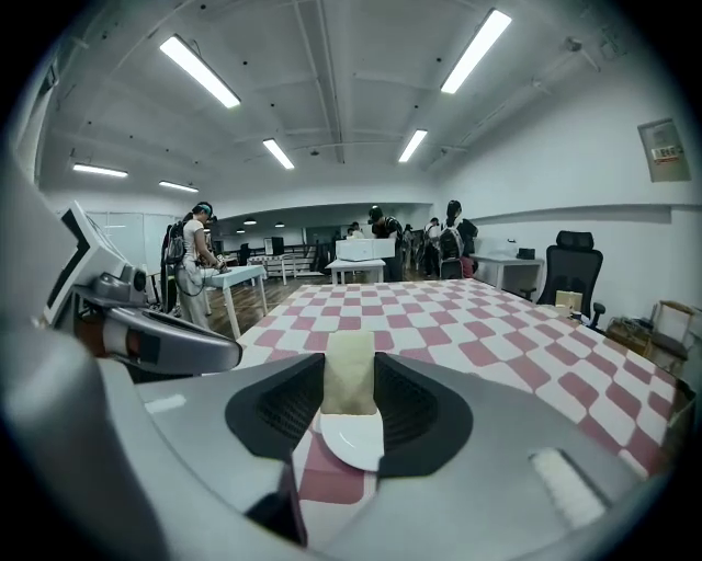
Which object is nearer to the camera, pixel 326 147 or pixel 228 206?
pixel 326 147

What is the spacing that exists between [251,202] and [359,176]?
3332 mm

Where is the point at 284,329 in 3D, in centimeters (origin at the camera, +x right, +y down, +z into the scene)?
(-18.8, 14.9, 44.0)

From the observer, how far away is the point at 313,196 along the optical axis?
14.541 ft

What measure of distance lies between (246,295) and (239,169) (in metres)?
4.03

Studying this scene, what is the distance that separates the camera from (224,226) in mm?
5283

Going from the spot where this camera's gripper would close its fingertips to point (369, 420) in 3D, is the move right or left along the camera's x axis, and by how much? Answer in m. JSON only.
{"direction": "right", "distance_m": 0.031}

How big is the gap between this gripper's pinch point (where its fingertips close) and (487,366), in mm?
314

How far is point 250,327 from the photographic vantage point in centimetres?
197.2

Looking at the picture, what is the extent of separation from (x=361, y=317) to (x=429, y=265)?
413.8 centimetres

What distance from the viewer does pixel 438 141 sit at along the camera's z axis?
290.9 cm

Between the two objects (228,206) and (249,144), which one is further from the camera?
(228,206)

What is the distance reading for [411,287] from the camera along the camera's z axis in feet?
2.54

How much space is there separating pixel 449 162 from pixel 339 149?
284.9 cm

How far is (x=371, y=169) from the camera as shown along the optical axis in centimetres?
424.1

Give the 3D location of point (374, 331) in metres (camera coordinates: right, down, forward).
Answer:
(0.061, 0.143, 0.417)

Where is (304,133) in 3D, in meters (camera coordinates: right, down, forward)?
(-1.044, -3.223, 2.969)

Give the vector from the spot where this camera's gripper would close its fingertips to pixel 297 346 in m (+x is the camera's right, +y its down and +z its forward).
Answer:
(-0.117, 0.111, 0.254)

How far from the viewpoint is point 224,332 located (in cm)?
179.2

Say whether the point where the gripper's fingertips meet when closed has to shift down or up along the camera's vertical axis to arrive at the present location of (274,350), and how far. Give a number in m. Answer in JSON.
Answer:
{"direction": "down", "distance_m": 0.116}

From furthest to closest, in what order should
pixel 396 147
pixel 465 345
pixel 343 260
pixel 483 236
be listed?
pixel 396 147 → pixel 483 236 → pixel 343 260 → pixel 465 345

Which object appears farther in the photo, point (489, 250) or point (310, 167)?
point (310, 167)

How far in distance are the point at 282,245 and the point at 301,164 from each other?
8.011 feet

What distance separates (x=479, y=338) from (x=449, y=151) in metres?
4.63

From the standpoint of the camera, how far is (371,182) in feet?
14.23

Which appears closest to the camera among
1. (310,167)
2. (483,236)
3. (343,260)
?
(343,260)

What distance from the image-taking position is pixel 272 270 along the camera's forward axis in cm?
500.6
